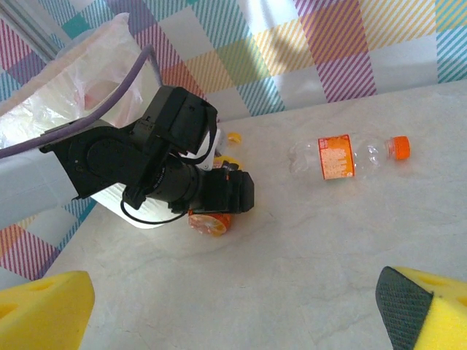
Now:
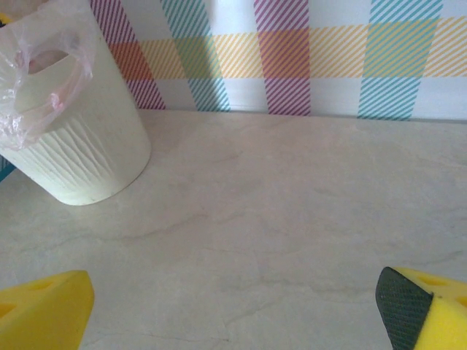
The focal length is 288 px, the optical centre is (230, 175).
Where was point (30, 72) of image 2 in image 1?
[87, 107]
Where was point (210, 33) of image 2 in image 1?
[250, 33]
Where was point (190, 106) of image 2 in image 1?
[243, 113]
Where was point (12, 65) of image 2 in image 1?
[71, 104]
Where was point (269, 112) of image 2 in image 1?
[328, 100]
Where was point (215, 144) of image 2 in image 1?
[274, 145]
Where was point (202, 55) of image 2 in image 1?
[246, 58]
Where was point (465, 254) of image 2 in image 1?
out of view
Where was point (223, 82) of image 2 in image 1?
[272, 80]
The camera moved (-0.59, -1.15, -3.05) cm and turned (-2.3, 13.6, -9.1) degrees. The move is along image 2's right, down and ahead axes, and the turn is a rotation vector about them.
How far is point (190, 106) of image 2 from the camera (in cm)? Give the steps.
Match in image 1: (243, 113)
Lens distortion: small
Without the rotation = (243, 113) rotated by (2.3, -13.6, 9.1) degrees = (185, 97)
Shift in y = 97 - 106 = -9 px, too small to triangulate
Depth ≈ 67.4 cm
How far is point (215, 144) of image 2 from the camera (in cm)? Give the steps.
Match in image 1: (274, 145)
Lens distortion: small
Without the rotation = (274, 145) rotated by (2.3, -13.6, 9.1) degrees = (211, 135)
Shift in y = 135 - 144 = -9 px, too small to triangulate
Depth ≈ 57.2 cm
